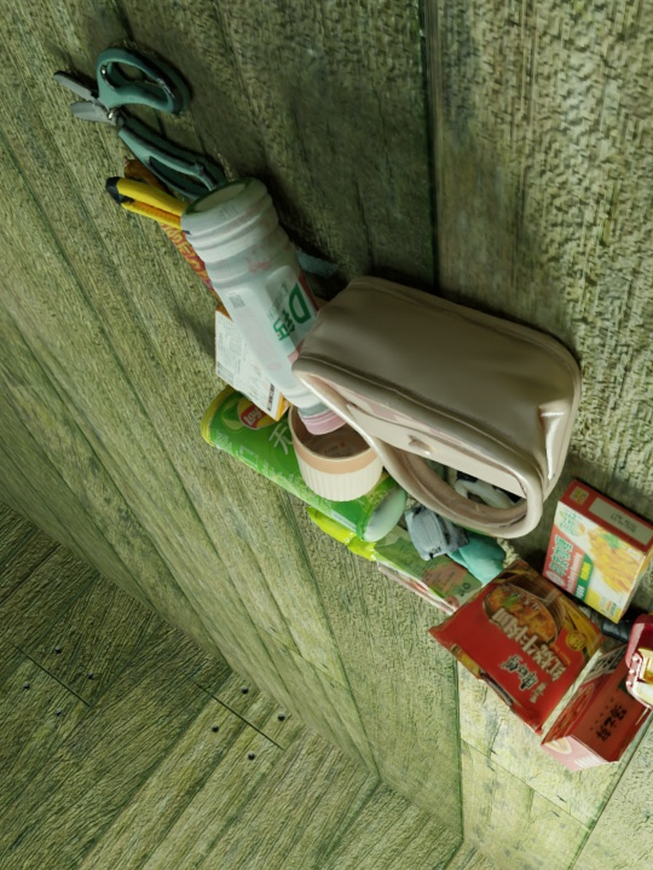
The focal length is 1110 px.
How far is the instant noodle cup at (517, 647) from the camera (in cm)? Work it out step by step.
Edges: (431, 627), (543, 731)
Actual span ≈ 14.0 cm
Span in pixels = √((543 − 431)² + (731 − 627)²) = 153 px
Depth = focal length × actual span ÷ span in pixels = 1110 × 14.0 ÷ 153 = 101.6 cm
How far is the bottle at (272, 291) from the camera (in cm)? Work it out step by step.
Edges: (215, 190), (335, 430)
Actual span ≈ 20.0 cm
Span in pixels = √((335 − 215)² + (430 − 190)²) = 268 px
Depth = focal length × actual span ÷ span in pixels = 1110 × 20.0 ÷ 268 = 82.8 cm
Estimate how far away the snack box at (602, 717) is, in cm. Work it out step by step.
Edges: (625, 651), (550, 756)
Actual span ≈ 12.0 cm
Span in pixels = √((625 − 550)² + (756 − 651)²) = 129 px
Depth = focal length × actual span ÷ span in pixels = 1110 × 12.0 ÷ 129 = 103.3 cm
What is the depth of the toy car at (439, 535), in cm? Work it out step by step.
Edges: (419, 503), (448, 555)
Actual span ≈ 5.6 cm
Span in pixels = √((448 − 419)² + (555 − 503)²) = 60 px
Depth = focal length × actual span ÷ span in pixels = 1110 × 5.6 ÷ 60 = 103.6 cm
